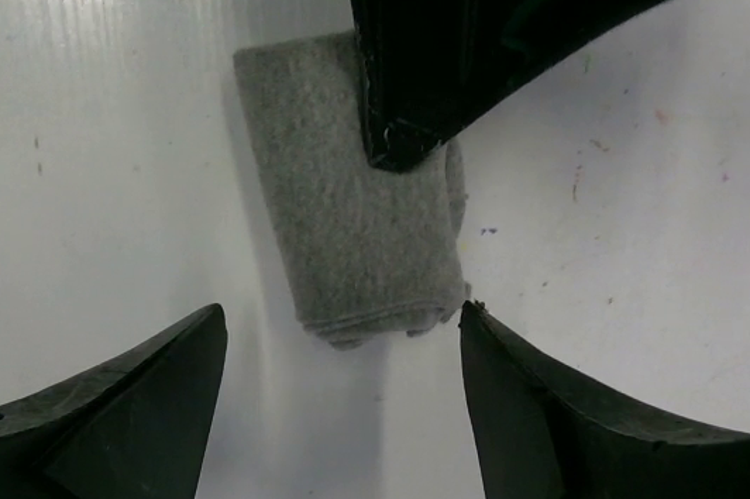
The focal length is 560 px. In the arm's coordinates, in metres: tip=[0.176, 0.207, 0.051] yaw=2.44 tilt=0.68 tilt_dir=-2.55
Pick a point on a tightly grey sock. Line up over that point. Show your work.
Tightly grey sock: pixel (365, 234)
Where the gripper would land: (338, 314)
Error right in the image ≈ 0.009 m
Error up in the image ≈ 0.022 m
Image right, in the arm's axes = (cos(yaw), sin(yaw)) = (cos(2.44), sin(2.44)) = (-0.764, 0.645)
Image up, in the arm's axes = (-sin(yaw), cos(yaw)) = (-0.645, -0.764)
Move = error right × image right + error up × image up = 0.009 × (-0.764, 0.645) + 0.022 × (-0.645, -0.764) = (-0.021, -0.011) m
Goal = tip + move = (0.176, 0.207) + (-0.021, -0.011) = (0.155, 0.196) m
Distance to move = √((-0.021)² + (-0.011)²) = 0.024 m
Lined up before the move (within 0.02 m)? 0.024 ≥ 0.02, so no
